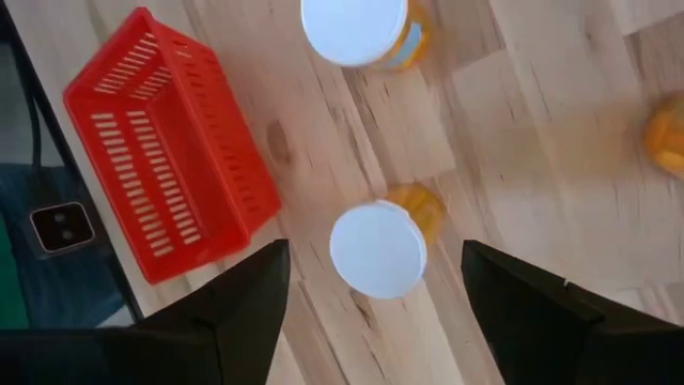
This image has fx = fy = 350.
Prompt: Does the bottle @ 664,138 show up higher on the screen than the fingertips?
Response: yes

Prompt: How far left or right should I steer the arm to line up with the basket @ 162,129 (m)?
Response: left: 0.164 meters

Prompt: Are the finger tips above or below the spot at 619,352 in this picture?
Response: above

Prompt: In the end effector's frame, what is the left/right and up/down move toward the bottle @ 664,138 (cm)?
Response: right: 12.7 centimeters and up: 2.5 centimeters

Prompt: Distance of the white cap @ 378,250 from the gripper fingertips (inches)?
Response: 1.9 inches

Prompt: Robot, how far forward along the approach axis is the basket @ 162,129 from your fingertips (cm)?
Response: 19.1 centimeters

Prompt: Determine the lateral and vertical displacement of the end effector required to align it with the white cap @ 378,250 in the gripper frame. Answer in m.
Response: right: 0.003 meters and down: 0.023 meters

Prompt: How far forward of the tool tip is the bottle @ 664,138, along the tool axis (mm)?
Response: 54 millimeters

